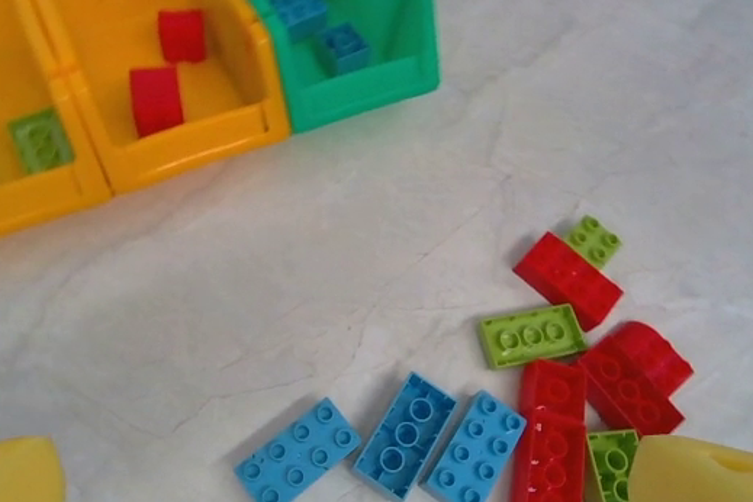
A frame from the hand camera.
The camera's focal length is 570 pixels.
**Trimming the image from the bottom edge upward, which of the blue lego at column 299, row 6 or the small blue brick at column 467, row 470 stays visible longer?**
The blue lego

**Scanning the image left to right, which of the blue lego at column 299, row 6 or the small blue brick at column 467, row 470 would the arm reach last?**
The small blue brick

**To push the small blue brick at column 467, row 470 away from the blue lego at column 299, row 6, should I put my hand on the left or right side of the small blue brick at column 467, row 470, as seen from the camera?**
Left

